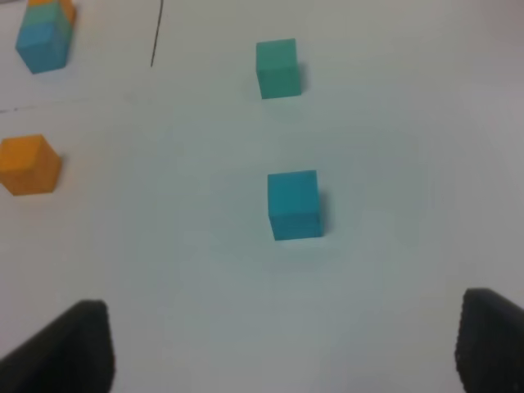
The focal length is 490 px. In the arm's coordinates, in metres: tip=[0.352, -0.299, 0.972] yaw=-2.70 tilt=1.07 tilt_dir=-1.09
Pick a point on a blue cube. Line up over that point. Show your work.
Blue cube: pixel (294, 205)
Spot straight below the gripper: below the image
Gap right in the image ≈ 0.007 m
Gap up in the image ≈ 0.183 m
Image right, in the arm's axes = (cos(yaw), sin(yaw)) = (cos(-2.70), sin(-2.70)) = (-0.904, -0.427)
Image up, in the arm's axes = (-sin(yaw), cos(yaw)) = (0.427, -0.904)
Move = gap right × image right + gap up × image up = 0.007 × (-0.904, -0.427) + 0.183 × (0.427, -0.904) = (0.072, -0.168) m
Goal = tip + move = (0.352, -0.299) + (0.072, -0.168) = (0.424, -0.467) m
Length of the move = √(0.072² + (-0.168)²) = 0.183 m
Lined up before the move (within 0.02 m)? 0.183 ≥ 0.02, so no
